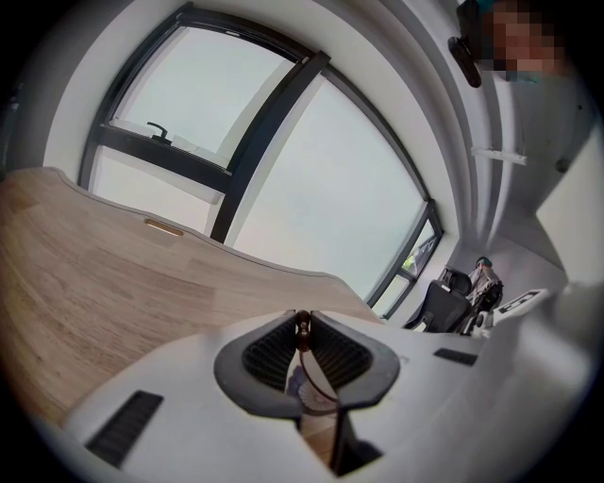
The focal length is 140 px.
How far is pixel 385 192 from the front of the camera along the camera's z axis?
102.8 cm

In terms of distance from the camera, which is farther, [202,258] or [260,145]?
[260,145]

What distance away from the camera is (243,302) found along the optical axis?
23.5 cm

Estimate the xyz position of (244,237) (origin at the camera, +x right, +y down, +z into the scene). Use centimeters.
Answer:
(-32.8, -2.1, 79.0)

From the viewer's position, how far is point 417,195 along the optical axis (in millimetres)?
1199

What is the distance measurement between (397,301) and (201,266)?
8.076ft

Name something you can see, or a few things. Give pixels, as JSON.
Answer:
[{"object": "spoon", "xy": [316, 373]}]

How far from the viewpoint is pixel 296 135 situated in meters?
0.67

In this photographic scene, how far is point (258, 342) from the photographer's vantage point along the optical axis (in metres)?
0.06

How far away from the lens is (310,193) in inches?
32.54

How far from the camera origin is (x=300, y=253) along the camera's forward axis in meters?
0.96

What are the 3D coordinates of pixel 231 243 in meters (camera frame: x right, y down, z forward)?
(-0.404, 0.017, 0.774)

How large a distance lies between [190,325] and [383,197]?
129.5 centimetres

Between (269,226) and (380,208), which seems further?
(380,208)

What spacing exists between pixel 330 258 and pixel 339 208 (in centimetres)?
38.3

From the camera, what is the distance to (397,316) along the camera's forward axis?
5.758 ft

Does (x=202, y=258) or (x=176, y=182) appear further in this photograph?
(x=176, y=182)

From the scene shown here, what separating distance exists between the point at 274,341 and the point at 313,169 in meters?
0.86
